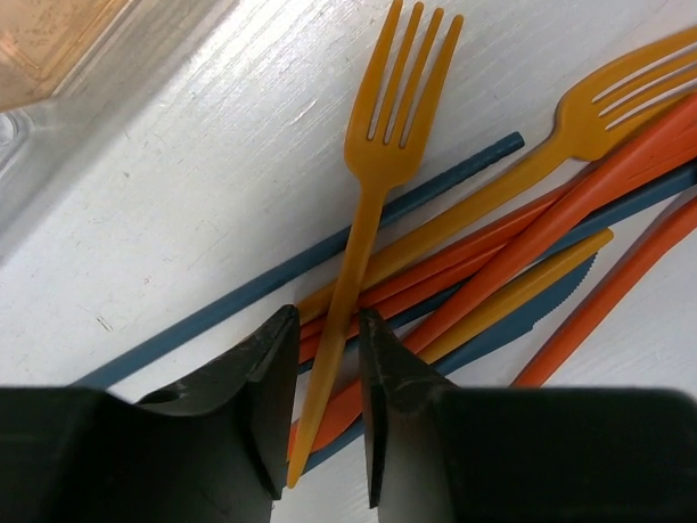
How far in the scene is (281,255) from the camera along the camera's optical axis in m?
0.147

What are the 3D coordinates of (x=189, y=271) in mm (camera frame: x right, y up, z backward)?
(-53, -3, -149)

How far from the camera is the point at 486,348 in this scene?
0.533ft

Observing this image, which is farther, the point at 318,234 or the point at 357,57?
the point at 318,234

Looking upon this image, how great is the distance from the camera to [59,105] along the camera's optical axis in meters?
0.125

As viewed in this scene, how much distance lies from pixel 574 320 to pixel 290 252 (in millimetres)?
102

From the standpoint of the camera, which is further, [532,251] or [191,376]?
[532,251]

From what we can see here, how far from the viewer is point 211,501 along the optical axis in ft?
0.210

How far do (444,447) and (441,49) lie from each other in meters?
0.112

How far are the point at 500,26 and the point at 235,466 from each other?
120 millimetres

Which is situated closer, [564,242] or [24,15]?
[24,15]

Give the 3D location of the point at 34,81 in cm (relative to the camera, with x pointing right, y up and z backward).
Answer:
(-7.8, 4.5, -11.0)

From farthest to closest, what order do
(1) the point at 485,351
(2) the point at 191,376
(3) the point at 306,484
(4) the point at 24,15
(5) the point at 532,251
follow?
1. (3) the point at 306,484
2. (1) the point at 485,351
3. (5) the point at 532,251
4. (4) the point at 24,15
5. (2) the point at 191,376

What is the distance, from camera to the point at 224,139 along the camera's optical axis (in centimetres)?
13.0

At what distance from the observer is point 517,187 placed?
134 mm

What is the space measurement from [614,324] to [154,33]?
17.5cm

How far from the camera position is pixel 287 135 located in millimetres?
129

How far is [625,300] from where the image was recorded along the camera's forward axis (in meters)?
0.157

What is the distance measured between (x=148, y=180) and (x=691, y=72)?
0.515 feet

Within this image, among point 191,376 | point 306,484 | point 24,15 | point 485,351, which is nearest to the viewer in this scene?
point 191,376

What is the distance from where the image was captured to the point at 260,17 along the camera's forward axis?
0.116 m

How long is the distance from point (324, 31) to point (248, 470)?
10.6 centimetres

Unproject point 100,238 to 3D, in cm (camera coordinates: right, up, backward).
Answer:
(-8.0, 0.7, -14.3)
